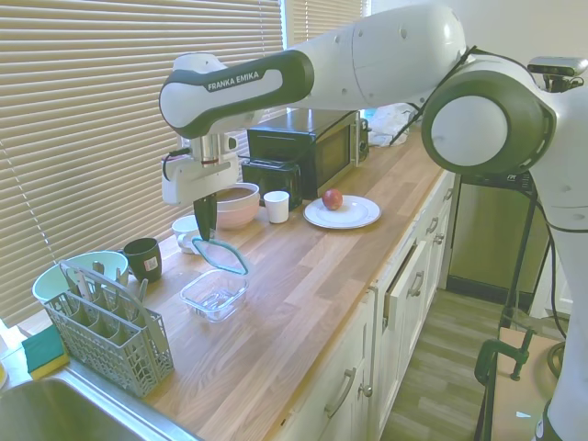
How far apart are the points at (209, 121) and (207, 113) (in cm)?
1.3
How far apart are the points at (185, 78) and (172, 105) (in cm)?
4.2
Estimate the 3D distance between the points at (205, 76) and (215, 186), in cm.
27.0
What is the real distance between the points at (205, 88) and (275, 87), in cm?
10.8
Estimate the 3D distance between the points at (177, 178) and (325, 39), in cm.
34.0
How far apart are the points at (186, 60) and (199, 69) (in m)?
0.026
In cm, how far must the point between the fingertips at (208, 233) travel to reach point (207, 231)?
1.7
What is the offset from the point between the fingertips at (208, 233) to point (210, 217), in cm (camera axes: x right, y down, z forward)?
1.0, -3.5, -1.6
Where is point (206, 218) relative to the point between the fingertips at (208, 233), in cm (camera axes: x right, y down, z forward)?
0.4, -3.3, -3.3
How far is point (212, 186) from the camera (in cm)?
72.4
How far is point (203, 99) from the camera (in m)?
0.506
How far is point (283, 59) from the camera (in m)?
0.445
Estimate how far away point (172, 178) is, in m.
0.630
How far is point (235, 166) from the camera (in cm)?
78.3
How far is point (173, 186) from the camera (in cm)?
63.3
